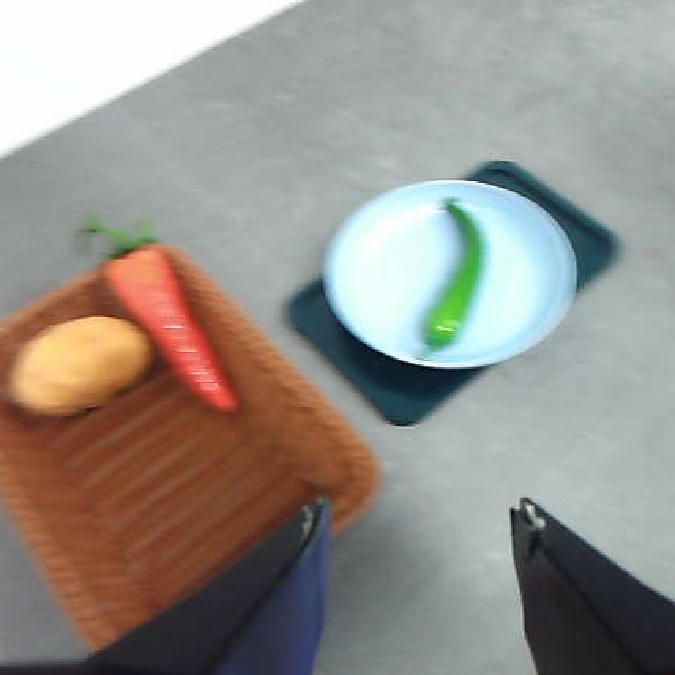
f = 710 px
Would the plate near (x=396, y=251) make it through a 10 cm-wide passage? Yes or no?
No.
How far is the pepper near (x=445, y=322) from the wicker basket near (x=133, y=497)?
26.6 cm.
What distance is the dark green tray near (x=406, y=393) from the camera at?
56.0 cm.
